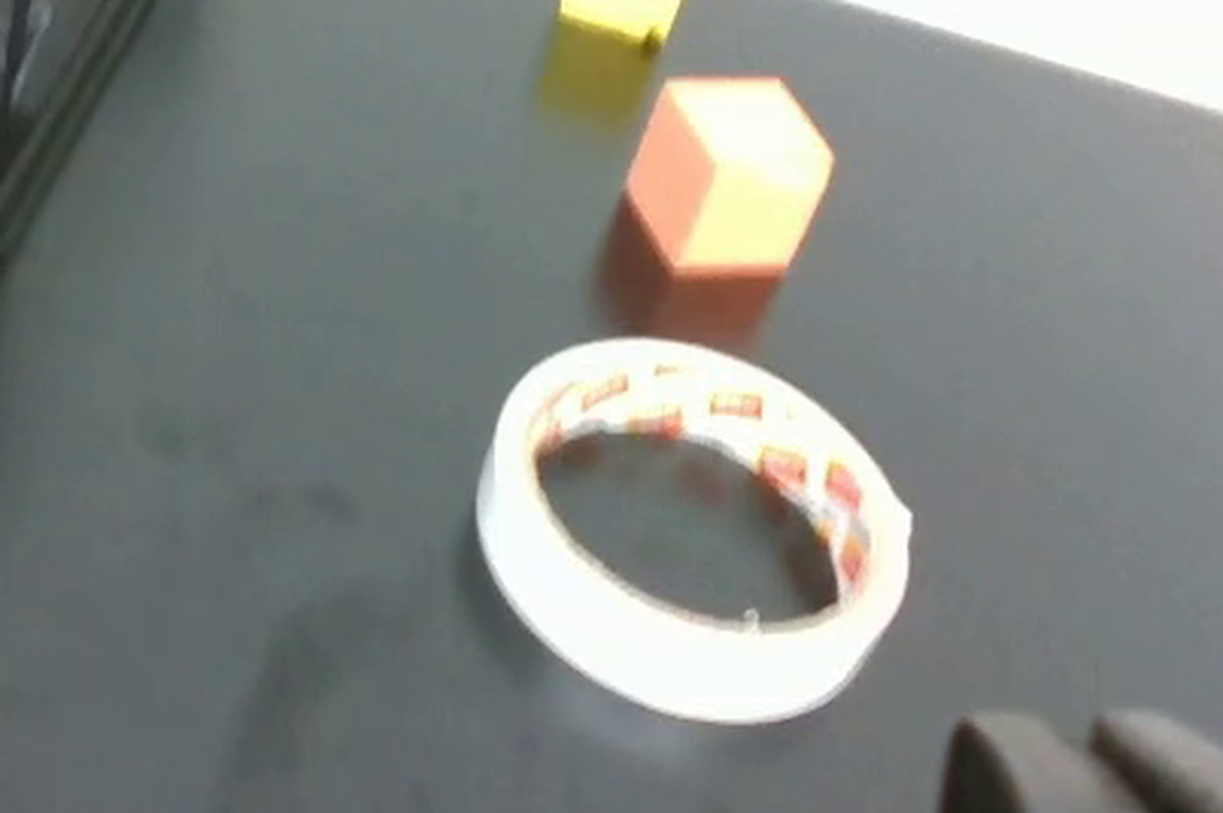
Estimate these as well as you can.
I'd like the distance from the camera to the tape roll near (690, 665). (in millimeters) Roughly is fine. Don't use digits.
Three hundred seventy-one millimetres.

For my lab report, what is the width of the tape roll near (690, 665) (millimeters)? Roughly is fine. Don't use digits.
Ninety millimetres.

